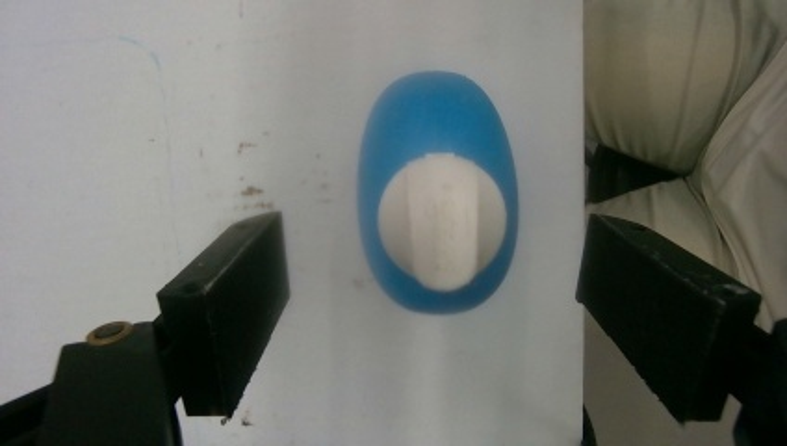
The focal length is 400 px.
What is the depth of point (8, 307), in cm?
31.9
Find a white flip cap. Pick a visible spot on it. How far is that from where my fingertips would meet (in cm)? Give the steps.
Where the fingertips would meet: at (428, 250), depth ≈ 11.4 cm
White flip cap: at (440, 214), depth ≈ 9.6 cm
Forward = object depth − fingertip depth = 9.6 − 11.4 = -1.8 cm
Right of the fingertips ≈ 0.2 cm
Down from the fingertips ≈ -1.0 cm
Total distance = √(forward² + right² + down²) = √((-1.8)² + 0.2² + (-1.0)²) = 2.1 cm
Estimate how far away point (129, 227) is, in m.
0.306
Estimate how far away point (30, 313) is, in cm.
31.8
